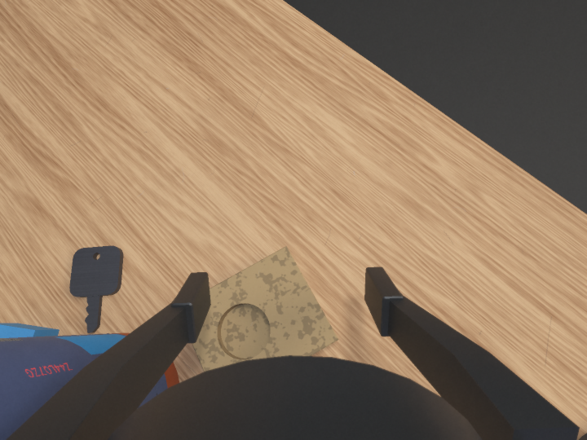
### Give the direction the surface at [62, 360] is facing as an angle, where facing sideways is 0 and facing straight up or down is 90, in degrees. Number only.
0

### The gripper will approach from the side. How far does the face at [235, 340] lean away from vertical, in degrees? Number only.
90

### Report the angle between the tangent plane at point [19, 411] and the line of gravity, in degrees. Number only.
0

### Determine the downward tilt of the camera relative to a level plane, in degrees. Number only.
73

